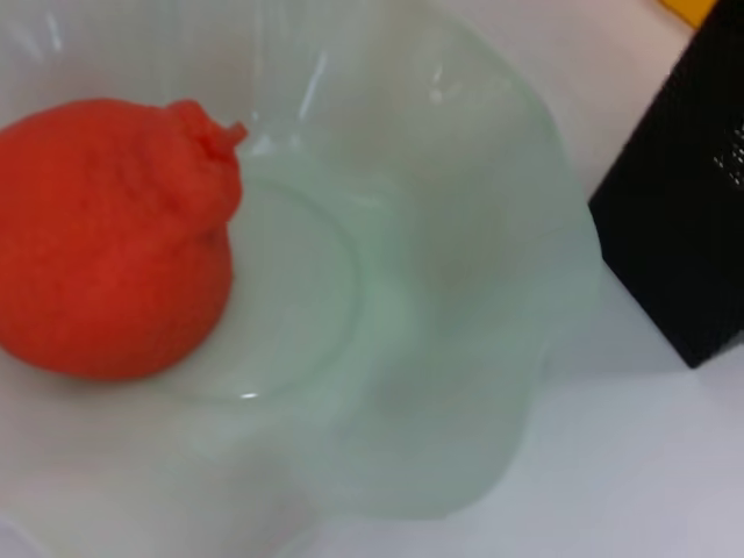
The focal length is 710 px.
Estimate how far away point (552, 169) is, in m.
0.225
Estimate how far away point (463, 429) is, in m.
0.195
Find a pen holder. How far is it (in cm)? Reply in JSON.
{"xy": [686, 233], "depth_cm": 22.6}
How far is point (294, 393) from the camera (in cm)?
22.9
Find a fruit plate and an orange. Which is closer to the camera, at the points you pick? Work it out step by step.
Fruit plate: at (548, 233), depth ≈ 21.9 cm
Orange: at (111, 237), depth ≈ 18.7 cm
Comparison: 18.7 < 21.9
Closer to the camera: orange
